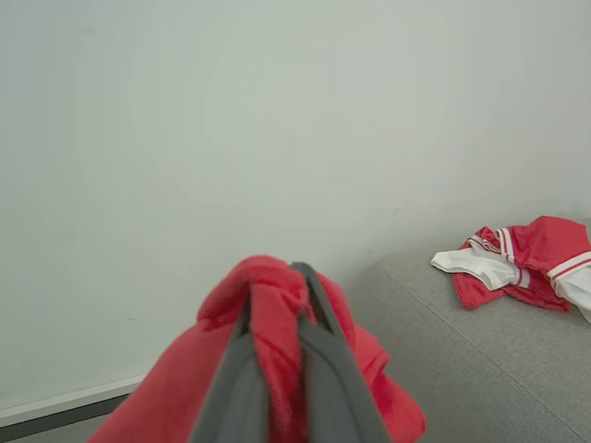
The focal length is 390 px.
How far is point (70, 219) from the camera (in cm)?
51.5
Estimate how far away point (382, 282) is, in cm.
63.1
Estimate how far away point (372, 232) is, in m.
0.802
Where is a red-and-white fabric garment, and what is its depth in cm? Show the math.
Position in the image: (532, 261)
Endpoints: (526, 302), (540, 218)
Span in pixels = sqrt((540 - 526)^2 + (302 - 218)^2) = 85 px
Physical span: about 12.5 cm
Distance = focal length * physical span / span in pixels = 390 * 12.5 / 85 = 57.4 cm
